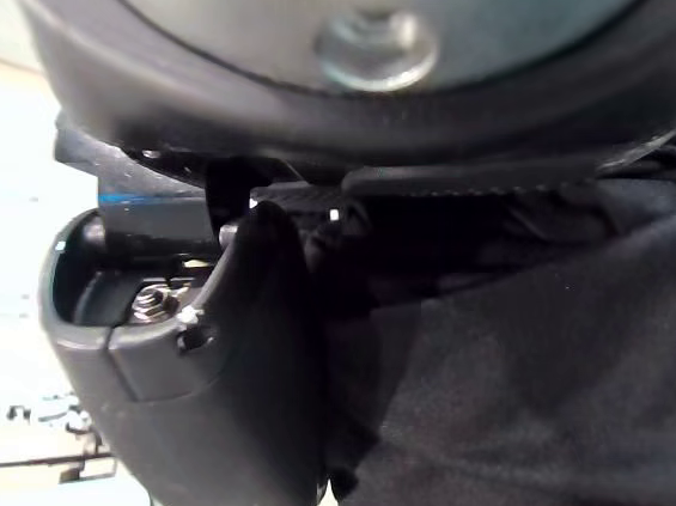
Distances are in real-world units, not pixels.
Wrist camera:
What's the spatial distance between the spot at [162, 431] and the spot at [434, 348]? Approximately 6.6 centimeters
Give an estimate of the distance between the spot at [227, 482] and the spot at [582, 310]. Approximately 9.9 centimeters
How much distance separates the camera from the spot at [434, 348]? Approximately 9.6 centimeters
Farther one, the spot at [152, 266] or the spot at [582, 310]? The spot at [582, 310]
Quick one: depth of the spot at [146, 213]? Approximately 6.9 centimeters
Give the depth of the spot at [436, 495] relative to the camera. Approximately 9.6 centimeters
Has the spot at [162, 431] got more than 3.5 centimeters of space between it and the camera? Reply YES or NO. YES
